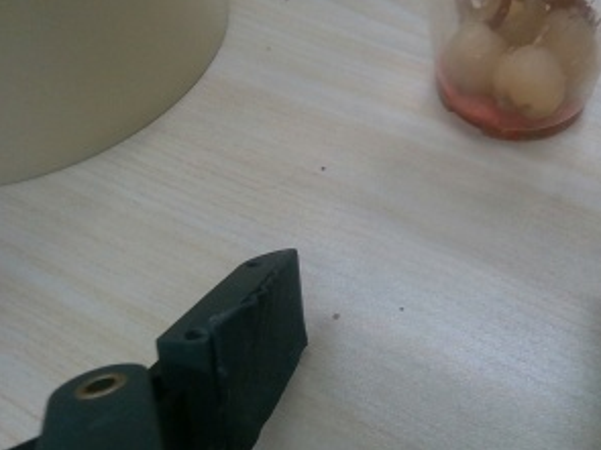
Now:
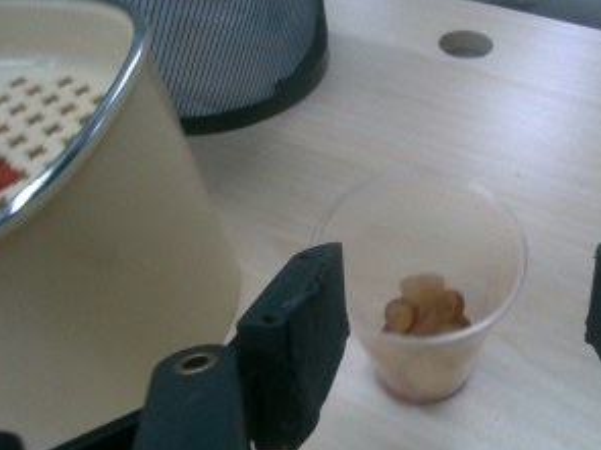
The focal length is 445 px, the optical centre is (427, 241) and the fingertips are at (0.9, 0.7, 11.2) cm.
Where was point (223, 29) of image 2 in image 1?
out of view
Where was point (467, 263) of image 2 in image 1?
out of view
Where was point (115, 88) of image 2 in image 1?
out of view
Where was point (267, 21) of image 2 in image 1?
out of view
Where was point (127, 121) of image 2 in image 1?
out of view
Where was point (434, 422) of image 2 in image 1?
[537, 165]
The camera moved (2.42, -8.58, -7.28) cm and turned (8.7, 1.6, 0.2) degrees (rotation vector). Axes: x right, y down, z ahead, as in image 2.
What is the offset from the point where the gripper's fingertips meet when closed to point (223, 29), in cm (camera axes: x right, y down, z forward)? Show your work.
Same point in image 1: out of view, so can't triangulate
Depth by eye: about 26.4 cm
Right of the camera: about -12.2 cm
Down from the camera: about -12.8 cm
Offset = (right, down, depth) - fingertips = (-12.2, -12.8, 26.4) - (0.9, 0.7, 11.2) = (-13.1, -13.5, 15.2) cm
Between the fingers? no
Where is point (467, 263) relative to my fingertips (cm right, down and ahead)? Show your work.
Same point in image 1: out of view, so can't triangulate
Depth by eye: about 19.7 cm
Right of the camera = (x - centre x) * depth / focal length = (467 - 427) * 19.7 / 445 = 1.8 cm
Down from the camera = (y - centre y) * depth / focal length = (263 - 241) * 19.7 / 445 = 1.0 cm
Offset = (right, down, depth) - fingertips = (1.8, 1.0, 19.7) - (0.9, 0.7, 11.2) = (0.9, 0.3, 8.5) cm
Between the fingers? no
